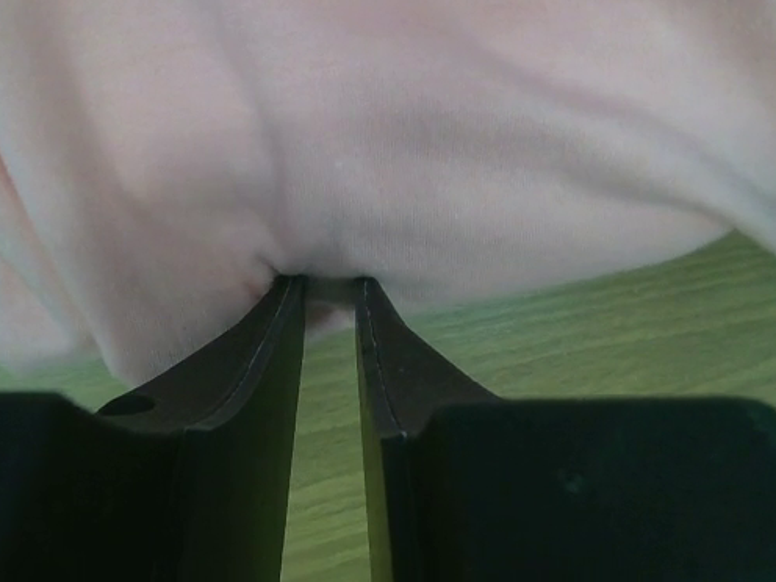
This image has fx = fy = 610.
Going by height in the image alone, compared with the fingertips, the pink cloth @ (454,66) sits higher.
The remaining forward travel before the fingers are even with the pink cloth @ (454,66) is 3 cm.
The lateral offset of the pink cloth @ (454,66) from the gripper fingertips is 3 cm to the right.
